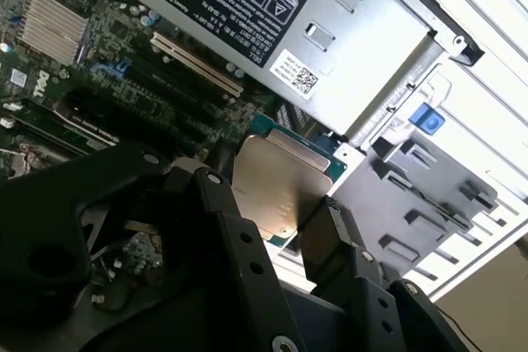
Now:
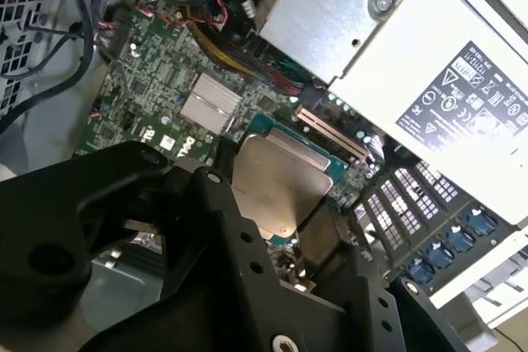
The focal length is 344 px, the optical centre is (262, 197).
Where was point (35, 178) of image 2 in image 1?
on the gripper
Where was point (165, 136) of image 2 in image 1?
[14, 70]
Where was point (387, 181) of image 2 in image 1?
hidden
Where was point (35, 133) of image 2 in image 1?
out of view
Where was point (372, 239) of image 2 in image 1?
hidden
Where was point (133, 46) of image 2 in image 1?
out of view
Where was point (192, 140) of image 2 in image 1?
[46, 75]
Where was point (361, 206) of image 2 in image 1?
hidden
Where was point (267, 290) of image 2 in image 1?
on the gripper
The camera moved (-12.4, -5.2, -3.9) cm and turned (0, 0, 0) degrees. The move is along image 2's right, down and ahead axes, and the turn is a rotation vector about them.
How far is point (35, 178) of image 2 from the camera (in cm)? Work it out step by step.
In image 1: it moves with the camera, so can't triangulate
Estimated depth ≈ 7.6 cm
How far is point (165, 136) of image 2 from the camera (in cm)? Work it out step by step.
In image 1: (14, 70)
Lens distortion: small
With the camera's turn undone = (14, 70) rotated by (0, 0, 0) degrees = (14, 70)
Parallax in x = 14 - 165 = -151 px
Pixels from centre = 14 - 262 = -248 px
Depth = (focal length × move right - pixels from centre × move ahead) / parallax = (344 × (-12.4) - (-248) × (-3.9)) / (-151) = (-4265.6 - 967.2) / (-151) = -5232.8 / (-151) = 34.7 cm
